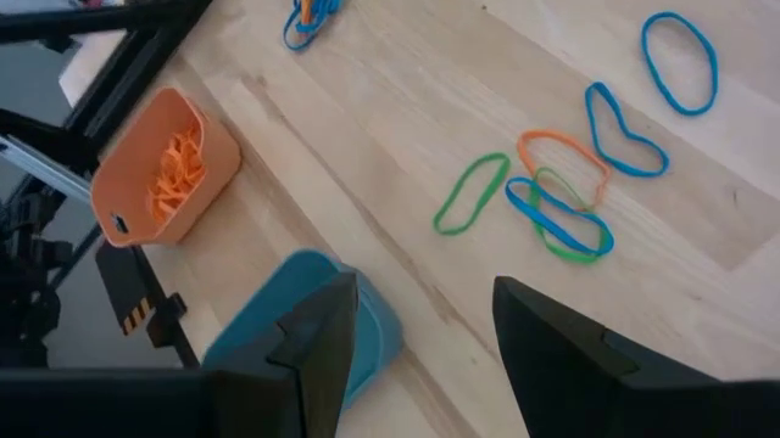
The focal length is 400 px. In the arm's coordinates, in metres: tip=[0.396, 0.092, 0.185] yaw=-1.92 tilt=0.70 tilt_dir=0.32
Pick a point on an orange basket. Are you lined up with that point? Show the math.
Orange basket: at (165, 177)
Going straight down, the gripper lands at: (532, 288)
Gap right in the picture ≈ -0.367 m
Gap up in the picture ≈ 0.120 m
Picture right, in the arm's axes = (cos(yaw), sin(yaw)) = (cos(-1.92), sin(-1.92)) = (-0.342, -0.940)
Picture up, in the arm's axes = (-sin(yaw), cos(yaw)) = (0.940, -0.342)
Move = gap right × picture right + gap up × picture up = -0.367 × (-0.342, -0.940) + 0.120 × (0.940, -0.342) = (0.238, 0.304) m
Target = tip + move = (0.396, 0.092) + (0.238, 0.304) = (0.634, 0.396) m
Distance to move = √(0.238² + 0.304²) = 0.386 m
Lined up (within 0.02 m)? 0.386 ≥ 0.02, so no
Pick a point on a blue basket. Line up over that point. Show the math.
Blue basket: at (287, 287)
Going straight down, the gripper lands at: (532, 288)
Gap right in the picture ≈ -0.178 m
Gap up in the picture ≈ 0.000 m
Picture right, in the arm's axes = (cos(yaw), sin(yaw)) = (cos(-1.92), sin(-1.92)) = (-0.342, -0.940)
Picture up, in the arm's axes = (-sin(yaw), cos(yaw)) = (0.940, -0.342)
Move = gap right × picture right + gap up × picture up = -0.178 × (-0.342, -0.940) + 0.000 × (0.940, -0.342) = (0.061, 0.167) m
Target = tip + move = (0.396, 0.092) + (0.061, 0.167) = (0.457, 0.259) m
Distance to move = √(0.061² + 0.167²) = 0.178 m
Lined up before the move (within 0.02 m)? 0.178 ≥ 0.02, so no
